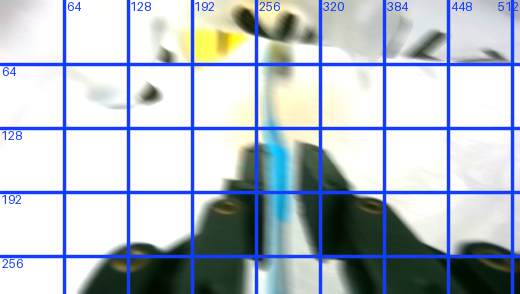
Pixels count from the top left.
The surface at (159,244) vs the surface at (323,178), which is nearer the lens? The surface at (323,178).
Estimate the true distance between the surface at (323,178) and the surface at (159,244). About 0.118 meters.
